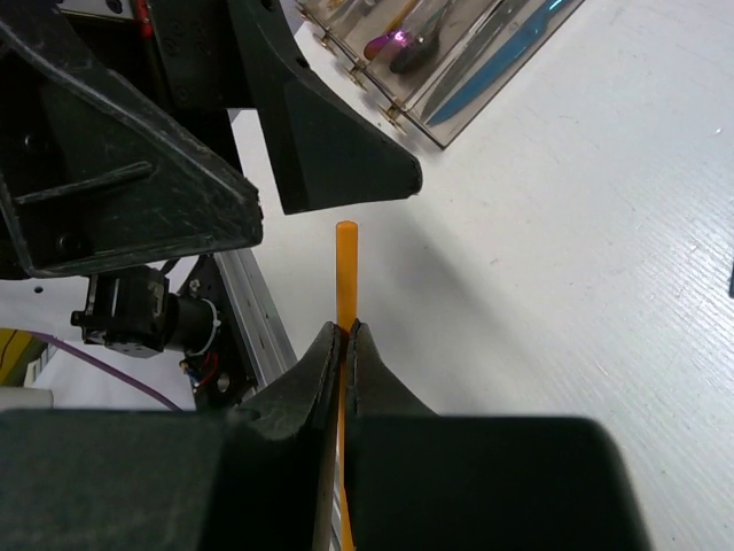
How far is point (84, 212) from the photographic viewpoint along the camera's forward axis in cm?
13.7

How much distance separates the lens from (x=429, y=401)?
0.34 m

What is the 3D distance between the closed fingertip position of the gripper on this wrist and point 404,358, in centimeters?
22.0

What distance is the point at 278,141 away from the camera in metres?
0.20

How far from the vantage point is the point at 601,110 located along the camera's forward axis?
0.31 m

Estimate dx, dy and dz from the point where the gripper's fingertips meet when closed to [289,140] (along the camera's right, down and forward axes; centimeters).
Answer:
(-2.7, -7.7, 4.2)

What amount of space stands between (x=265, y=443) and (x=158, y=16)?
184 mm

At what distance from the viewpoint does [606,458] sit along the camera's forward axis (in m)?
0.03

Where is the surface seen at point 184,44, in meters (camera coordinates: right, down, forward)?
(-0.073, -0.095, 0.177)

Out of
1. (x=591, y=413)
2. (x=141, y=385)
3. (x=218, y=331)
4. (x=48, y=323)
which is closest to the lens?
(x=591, y=413)

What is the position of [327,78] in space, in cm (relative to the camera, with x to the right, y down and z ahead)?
(-4.7, -23.8, 52.3)

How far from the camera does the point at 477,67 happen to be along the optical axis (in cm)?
38.5

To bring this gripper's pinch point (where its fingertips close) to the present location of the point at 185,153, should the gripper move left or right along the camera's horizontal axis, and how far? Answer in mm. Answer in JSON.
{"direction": "left", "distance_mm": 38}

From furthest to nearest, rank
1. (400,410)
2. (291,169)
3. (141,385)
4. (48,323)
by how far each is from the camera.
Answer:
(141,385), (48,323), (291,169), (400,410)

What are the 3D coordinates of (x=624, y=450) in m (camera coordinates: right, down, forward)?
(0.146, 0.096, 0.253)

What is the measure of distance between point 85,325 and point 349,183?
1.093 ft

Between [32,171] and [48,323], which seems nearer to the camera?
[32,171]

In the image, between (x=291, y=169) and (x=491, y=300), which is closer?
(x=291, y=169)

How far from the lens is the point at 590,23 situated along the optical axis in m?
0.33

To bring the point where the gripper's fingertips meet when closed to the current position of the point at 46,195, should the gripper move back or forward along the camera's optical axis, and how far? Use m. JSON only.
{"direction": "back", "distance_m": 0.018}

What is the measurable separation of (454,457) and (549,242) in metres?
0.31

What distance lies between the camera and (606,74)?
0.31 meters

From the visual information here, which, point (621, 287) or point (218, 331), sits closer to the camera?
point (621, 287)

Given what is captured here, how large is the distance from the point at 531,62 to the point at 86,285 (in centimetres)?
43.1

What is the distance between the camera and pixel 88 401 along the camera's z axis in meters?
0.70

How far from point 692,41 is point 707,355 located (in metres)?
0.20

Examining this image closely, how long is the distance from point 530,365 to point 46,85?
28.6 cm
